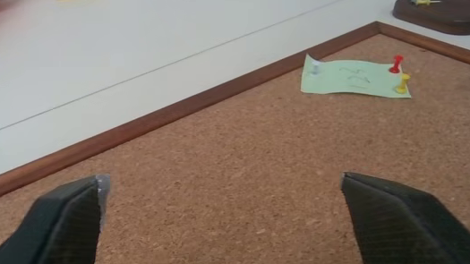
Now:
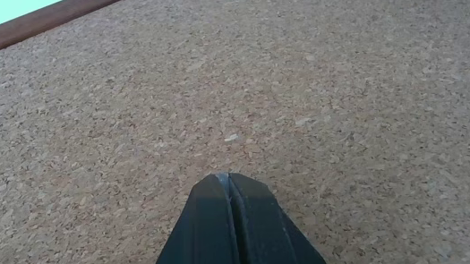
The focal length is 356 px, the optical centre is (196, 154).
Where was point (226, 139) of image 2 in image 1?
[257, 232]
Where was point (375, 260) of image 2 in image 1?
out of view
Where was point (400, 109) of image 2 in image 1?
hidden
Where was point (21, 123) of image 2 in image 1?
[117, 211]
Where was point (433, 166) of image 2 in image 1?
hidden
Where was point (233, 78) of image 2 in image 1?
[263, 186]
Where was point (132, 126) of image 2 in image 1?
[193, 218]
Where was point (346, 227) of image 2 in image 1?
out of view
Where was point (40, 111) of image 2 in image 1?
[130, 203]
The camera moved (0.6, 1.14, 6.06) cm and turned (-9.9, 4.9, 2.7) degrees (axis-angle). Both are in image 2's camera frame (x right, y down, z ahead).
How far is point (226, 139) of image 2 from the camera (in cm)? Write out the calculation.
In image 1: (257, 232)
Lens distortion: small
Without the rotation = (257, 232) rotated by (9.9, -4.9, -2.7) degrees = (227, 167)
Disparity in y = 167 - 139 = 28 px
Pixels from centre = 167 - 154 = 13 px
Depth = (focal length * move down - pixels from centre * move ahead) / disparity = (356 * 1.14 - 13 * 6.06) / 28 = (405.84 - 78.78) / 28 = 327.06 / 28 = 11.7 cm
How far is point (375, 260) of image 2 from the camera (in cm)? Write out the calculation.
In image 1: out of view, so can't triangulate
Depth by eye ≈ 9.1 cm
